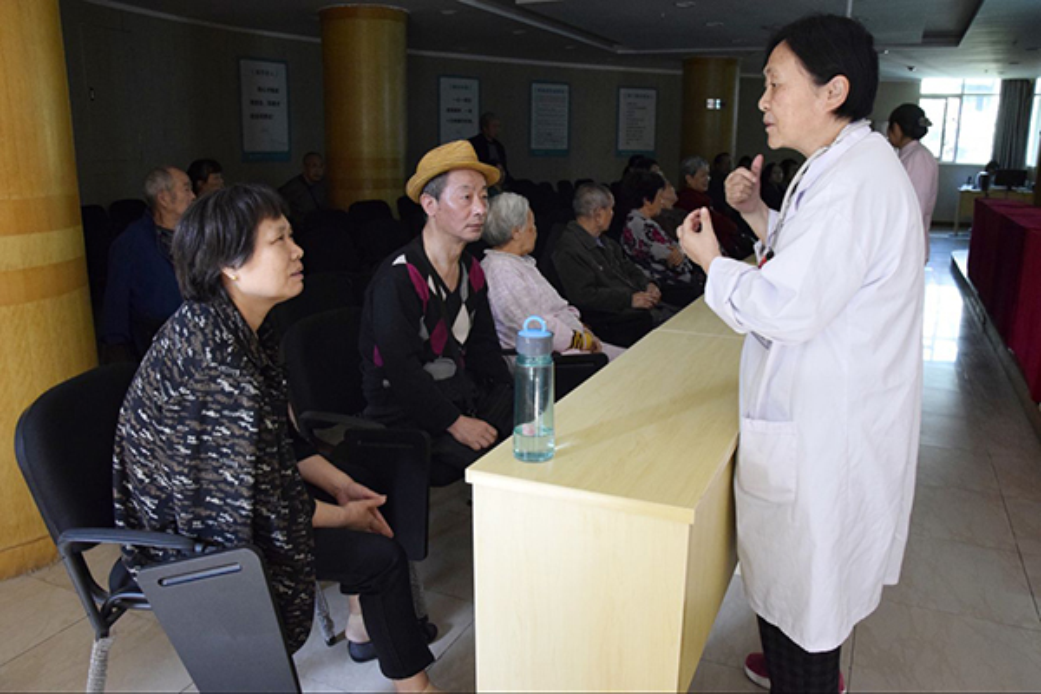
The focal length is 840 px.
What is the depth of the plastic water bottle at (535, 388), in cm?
166.1
